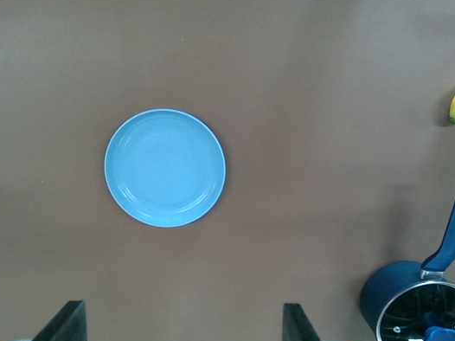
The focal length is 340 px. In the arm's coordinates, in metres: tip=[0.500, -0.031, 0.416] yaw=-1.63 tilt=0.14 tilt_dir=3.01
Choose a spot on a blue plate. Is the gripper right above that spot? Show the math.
Blue plate: pixel (164, 165)
Where the gripper would land: (202, 163)
Error right in the picture: about -0.065 m
Error up in the picture: about -0.004 m
Picture right, in the arm's axes = (cos(yaw), sin(yaw)) = (cos(-1.63), sin(-1.63)) = (-0.059, -0.998)
Picture up, in the arm's axes = (-sin(yaw), cos(yaw)) = (0.998, -0.059)
Move = error right * picture right + error up * picture up = -0.065 * (-0.059, -0.998) + (-0.004) * (0.998, -0.059) = (0.000, 0.065) m
Goal = tip + move = (0.500, -0.031) + (0.000, 0.065) = (0.500, 0.034) m
Length of the move = sqrt(0.000^2 + 0.065^2) = 0.065 m
Lined up (within 0.02 m)? 0.065 >= 0.02, so no
